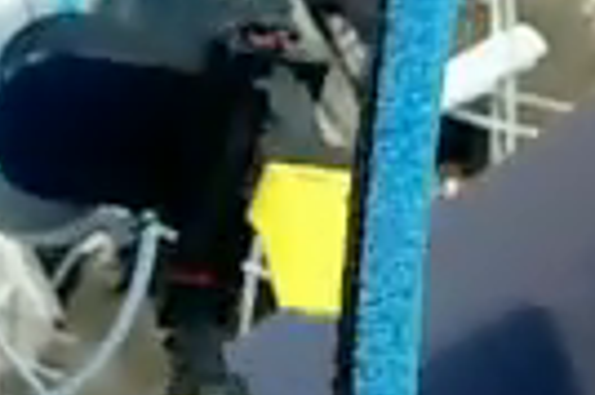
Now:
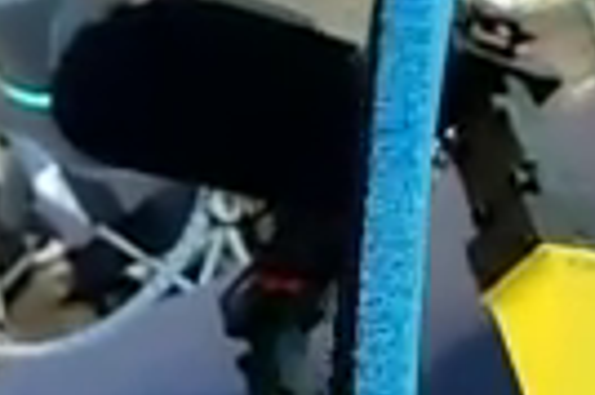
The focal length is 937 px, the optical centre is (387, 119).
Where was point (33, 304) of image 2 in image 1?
[88, 295]
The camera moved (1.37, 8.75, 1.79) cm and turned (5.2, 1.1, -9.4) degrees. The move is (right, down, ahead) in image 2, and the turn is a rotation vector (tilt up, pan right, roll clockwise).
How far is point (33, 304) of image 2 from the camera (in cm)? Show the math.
Same point in image 1: (88, 295)
Lens distortion: too large to triangulate
Estimated depth ≈ 405.4 cm
